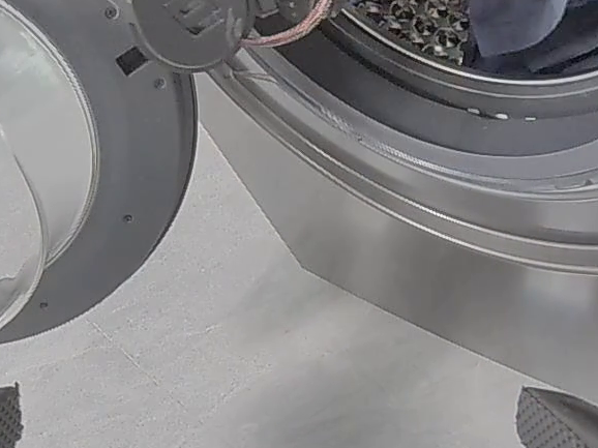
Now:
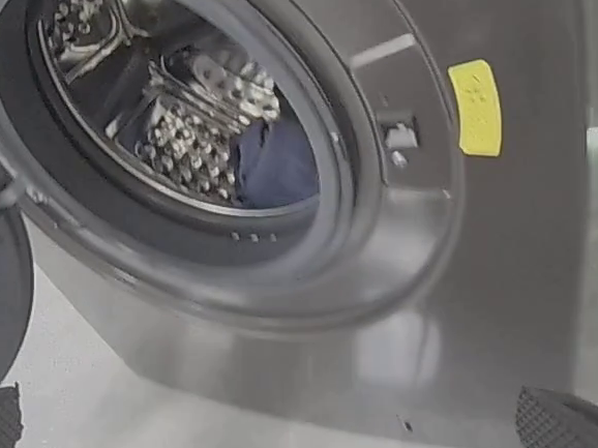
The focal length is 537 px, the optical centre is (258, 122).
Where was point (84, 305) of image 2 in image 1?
[250, 176]
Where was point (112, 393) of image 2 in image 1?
[271, 280]
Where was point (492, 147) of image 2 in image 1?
out of view
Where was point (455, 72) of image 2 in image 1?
out of view
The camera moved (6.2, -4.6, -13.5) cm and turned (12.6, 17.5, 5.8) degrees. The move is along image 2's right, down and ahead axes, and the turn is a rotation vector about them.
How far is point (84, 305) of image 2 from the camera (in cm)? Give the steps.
Same point in image 1: (250, 176)
Lens distortion: too large to triangulate
Estimated depth: about 64.6 cm
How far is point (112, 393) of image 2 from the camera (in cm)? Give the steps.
Same point in image 1: (271, 280)
Lens distortion: too large to triangulate
Estimated depth: about 77.4 cm
